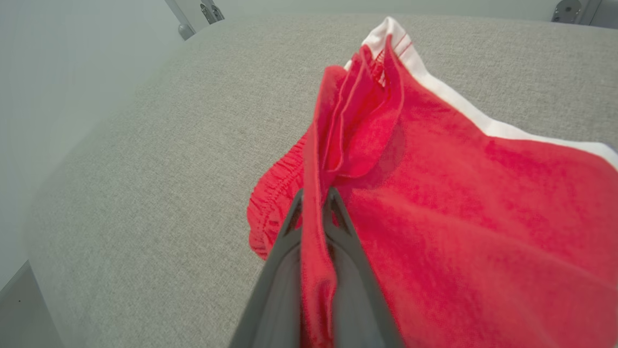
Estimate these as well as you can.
1. Estimate the distance from the camera to pixel (x=491, y=12).
A: 505 mm
B: 906 mm
A
2. I'd like to know how much farther pixel (x=420, y=18) is than pixel (x=601, y=138) from where the camera is.
A: 145 mm
B: 83 mm
C: 252 mm
D: 439 mm
A
3. Checking: how far is pixel (x=105, y=325) from my camera right now?
A: 213 mm
B: 818 mm
C: 418 mm
A
4. Guess how far pixel (x=98, y=155) is from the lens.
A: 102 mm
B: 352 mm
C: 55 mm
D: 189 mm
B
